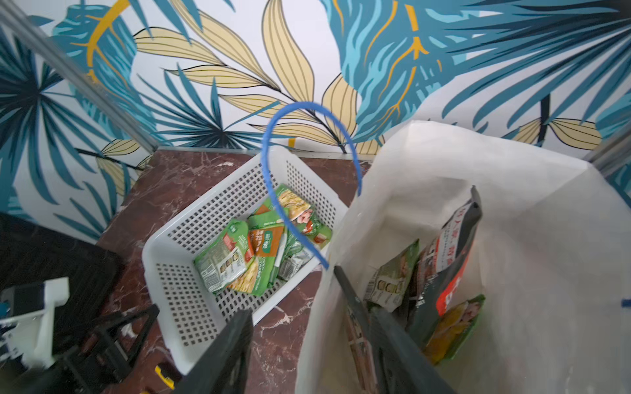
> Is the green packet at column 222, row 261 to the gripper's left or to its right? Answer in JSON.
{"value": "left"}
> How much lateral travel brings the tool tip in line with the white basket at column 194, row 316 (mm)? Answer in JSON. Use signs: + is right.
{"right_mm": -213}
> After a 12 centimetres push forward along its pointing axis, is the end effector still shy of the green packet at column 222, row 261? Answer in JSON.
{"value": true}
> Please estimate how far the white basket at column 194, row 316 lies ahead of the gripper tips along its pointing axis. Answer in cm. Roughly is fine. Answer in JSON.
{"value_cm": 20}
